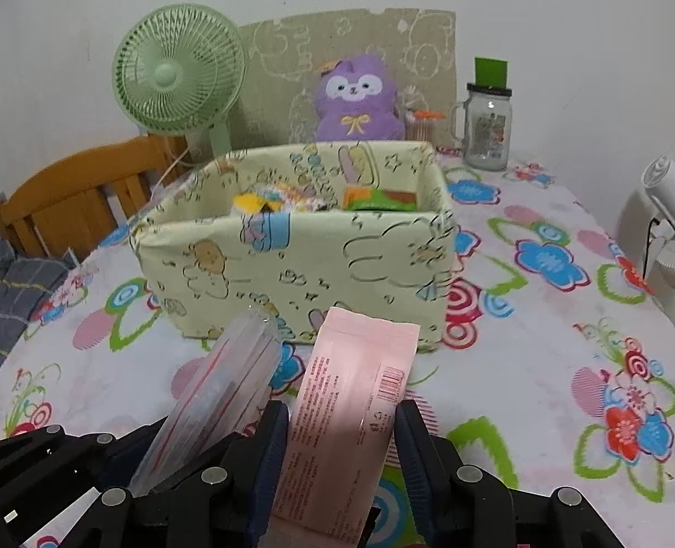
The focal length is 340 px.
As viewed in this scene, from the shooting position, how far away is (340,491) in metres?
0.10

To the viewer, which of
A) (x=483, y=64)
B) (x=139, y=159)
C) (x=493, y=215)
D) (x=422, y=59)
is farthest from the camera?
(x=139, y=159)

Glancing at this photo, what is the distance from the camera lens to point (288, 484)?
101 millimetres

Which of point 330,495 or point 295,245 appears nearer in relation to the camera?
point 330,495

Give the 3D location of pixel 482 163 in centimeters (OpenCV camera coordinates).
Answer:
(22.6, -18.1, 48.5)

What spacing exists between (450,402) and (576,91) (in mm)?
679

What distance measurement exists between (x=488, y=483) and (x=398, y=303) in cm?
12.8

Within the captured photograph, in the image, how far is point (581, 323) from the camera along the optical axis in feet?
0.71

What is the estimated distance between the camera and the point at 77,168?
673 millimetres

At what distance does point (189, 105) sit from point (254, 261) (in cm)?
37.1

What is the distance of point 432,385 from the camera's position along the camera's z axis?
7.54 inches

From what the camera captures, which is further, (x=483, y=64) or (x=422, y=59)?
(x=422, y=59)

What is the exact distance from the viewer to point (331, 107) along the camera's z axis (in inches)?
19.93

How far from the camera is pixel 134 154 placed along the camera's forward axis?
64.9 centimetres

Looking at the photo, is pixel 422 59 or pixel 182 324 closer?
pixel 182 324

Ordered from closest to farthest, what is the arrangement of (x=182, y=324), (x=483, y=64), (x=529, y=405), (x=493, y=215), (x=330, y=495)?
(x=330, y=495) → (x=529, y=405) → (x=182, y=324) → (x=493, y=215) → (x=483, y=64)

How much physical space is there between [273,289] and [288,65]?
0.55 metres

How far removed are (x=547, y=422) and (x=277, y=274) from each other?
0.18m

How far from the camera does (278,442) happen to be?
96 millimetres

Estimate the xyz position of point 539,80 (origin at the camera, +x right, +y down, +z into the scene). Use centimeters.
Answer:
(37.9, -39.1, 49.4)

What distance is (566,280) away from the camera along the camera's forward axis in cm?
26.0

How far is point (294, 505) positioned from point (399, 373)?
61 mm

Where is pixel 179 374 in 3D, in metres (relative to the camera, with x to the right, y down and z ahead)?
(-0.113, 0.069, 0.218)
